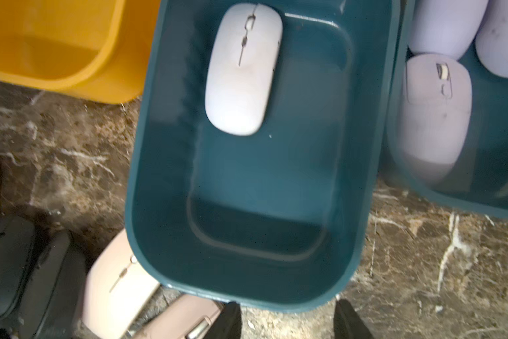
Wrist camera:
If you convert top-origin pixel y to y-up coordinates using y' = height - y, which has the smaller y', the black mouse near 51,305 or the white mouse near 245,51? -> The black mouse
If the wrist camera rolled 180 degrees about its lens axis, on which side of the white mouse near 245,51 would the black mouse near 51,305 appear, left or right? -> Right
If the camera pans steadily, which direction, right or left, keeps the black mouse near 51,305 in view the longest? -> Left
